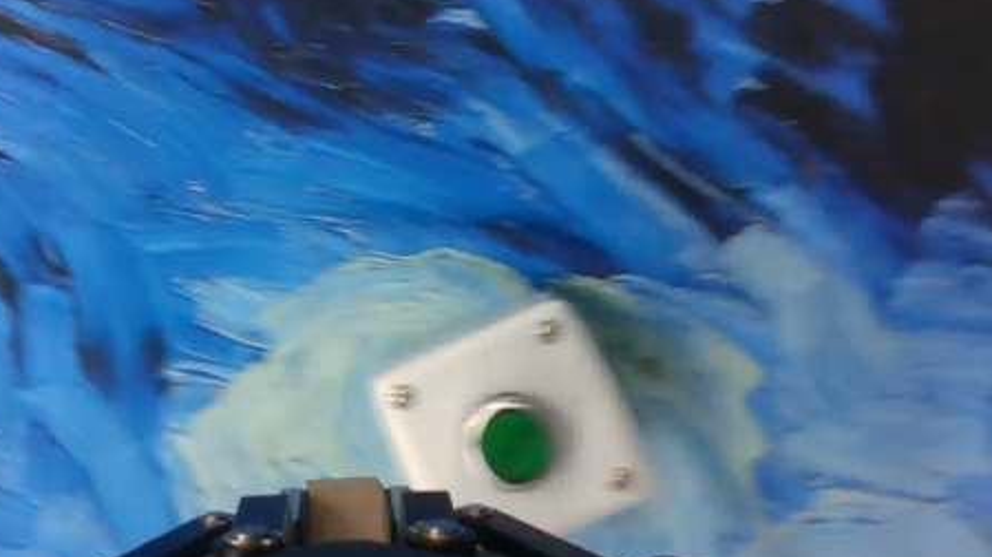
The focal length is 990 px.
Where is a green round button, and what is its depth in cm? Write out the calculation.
Location: (518, 423)
Endpoints: (503, 412), (532, 481)
Size in the image = √((532 − 503)² + (481 − 412)²) = 75 px
True size ≈ 2.2 cm
Depth = focal length × true size / size in the image = 990 × 2.2 / 75 = 29.0 cm
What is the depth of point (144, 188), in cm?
39.3
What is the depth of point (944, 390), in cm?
37.3
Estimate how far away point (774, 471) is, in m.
0.377
